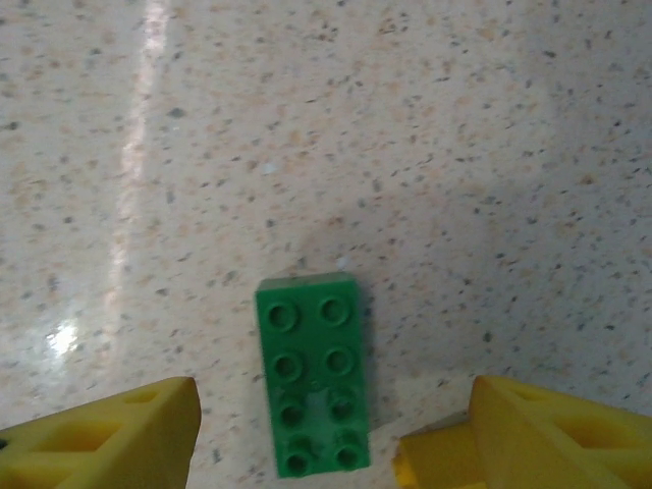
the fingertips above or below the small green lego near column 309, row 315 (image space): Below.
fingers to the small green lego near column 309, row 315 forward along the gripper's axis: 3 cm.
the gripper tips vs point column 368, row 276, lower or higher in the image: Lower.
